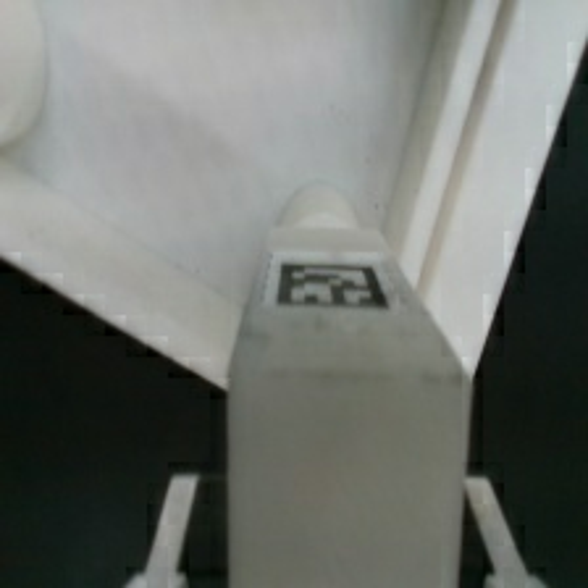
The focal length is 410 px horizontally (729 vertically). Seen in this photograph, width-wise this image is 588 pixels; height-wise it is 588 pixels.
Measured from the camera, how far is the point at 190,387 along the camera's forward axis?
16.2cm

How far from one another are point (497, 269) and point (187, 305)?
0.097 metres

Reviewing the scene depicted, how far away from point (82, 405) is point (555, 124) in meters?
0.171

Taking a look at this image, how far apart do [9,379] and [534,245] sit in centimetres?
20.0

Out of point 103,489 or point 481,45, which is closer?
point 481,45

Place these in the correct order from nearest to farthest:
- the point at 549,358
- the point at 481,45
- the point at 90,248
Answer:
the point at 481,45 < the point at 90,248 < the point at 549,358

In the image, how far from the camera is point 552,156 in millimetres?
146

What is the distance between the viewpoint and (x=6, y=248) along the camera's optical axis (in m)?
0.121

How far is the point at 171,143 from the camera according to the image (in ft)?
0.468

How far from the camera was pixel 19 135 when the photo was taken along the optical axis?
13.6cm

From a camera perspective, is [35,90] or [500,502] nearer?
[35,90]

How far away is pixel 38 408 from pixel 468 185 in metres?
0.163

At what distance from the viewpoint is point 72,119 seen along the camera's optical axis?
14.1cm

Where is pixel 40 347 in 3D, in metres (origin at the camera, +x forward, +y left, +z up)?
(0.158, 0.098, -0.012)

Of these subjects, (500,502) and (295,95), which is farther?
(500,502)

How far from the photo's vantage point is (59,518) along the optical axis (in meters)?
0.173

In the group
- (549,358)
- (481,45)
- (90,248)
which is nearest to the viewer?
(481,45)

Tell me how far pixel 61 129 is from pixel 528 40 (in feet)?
0.479

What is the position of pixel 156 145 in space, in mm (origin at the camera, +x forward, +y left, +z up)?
(143, 49, 28)

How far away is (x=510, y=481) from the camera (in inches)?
6.68

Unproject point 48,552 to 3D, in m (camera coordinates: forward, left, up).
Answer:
(0.176, 0.106, -0.063)

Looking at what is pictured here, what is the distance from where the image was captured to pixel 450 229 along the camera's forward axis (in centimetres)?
12.2

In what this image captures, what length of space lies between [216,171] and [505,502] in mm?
138
